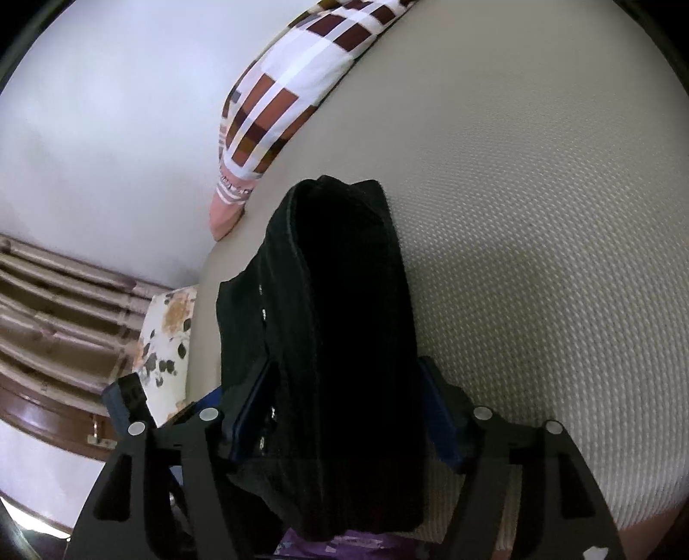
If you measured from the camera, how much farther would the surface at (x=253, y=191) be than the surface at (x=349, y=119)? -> 9.0 in
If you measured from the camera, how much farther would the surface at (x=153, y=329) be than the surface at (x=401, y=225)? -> 27.4 in
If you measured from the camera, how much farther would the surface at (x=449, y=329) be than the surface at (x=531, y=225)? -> 0.9 in
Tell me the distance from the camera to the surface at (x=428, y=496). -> 3.5 in
